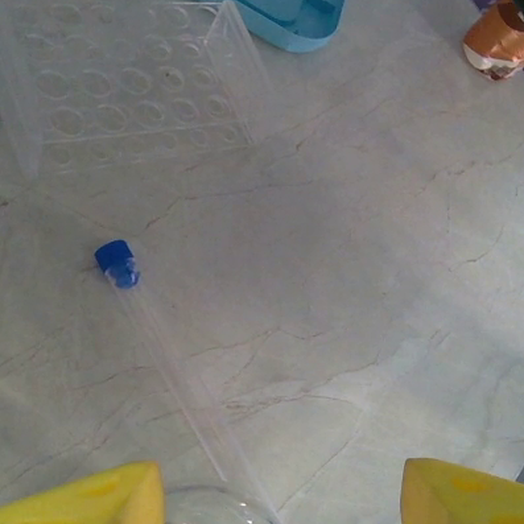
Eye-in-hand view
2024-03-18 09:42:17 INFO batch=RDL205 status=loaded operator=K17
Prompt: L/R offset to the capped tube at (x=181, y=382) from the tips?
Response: left 4.5 centimetres

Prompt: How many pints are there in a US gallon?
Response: Eight pints

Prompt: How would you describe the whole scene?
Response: The view looks down on a grey surface with brownish veins, where a clear blue-capped tube is lying. A transparent rack with rows of round holes and part of a blue plastic item are near the top, with a copper-coloured object in the upper right corner. Two yellow gripper fingertips poke in along the bottom edge.

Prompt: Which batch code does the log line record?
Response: The log line records batch RDL205.

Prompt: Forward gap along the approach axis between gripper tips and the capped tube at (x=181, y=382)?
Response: approximately 12.9 centimetres

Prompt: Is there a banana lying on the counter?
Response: No, there isn't.

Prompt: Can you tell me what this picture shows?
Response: A clear tube with a blue cap lies on a grey, marble-patterned surface near a clear plastic rack with round holes.

